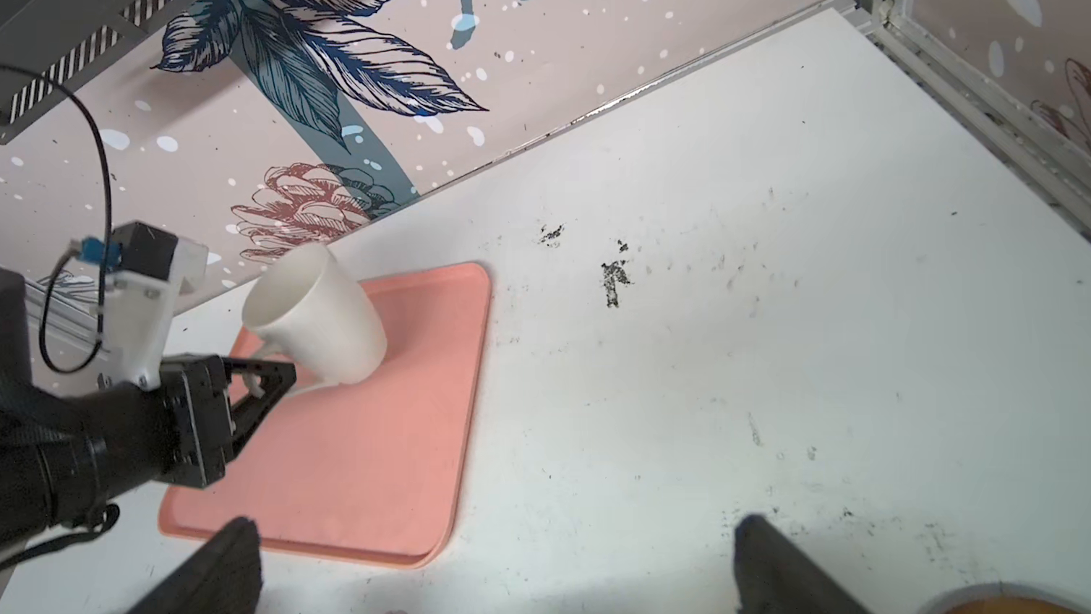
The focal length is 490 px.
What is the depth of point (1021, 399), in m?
0.27
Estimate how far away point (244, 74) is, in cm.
56.6
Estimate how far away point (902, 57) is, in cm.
44.5
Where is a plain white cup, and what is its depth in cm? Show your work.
Location: (314, 317)
Edges: (265, 271), (360, 381)
Size in the image = √((360 - 265)² + (381 - 271)²) = 145 px
Real size ≈ 11.9 cm
Distance = focal length × real size / size in the image = 490 × 11.9 / 145 = 40.2 cm
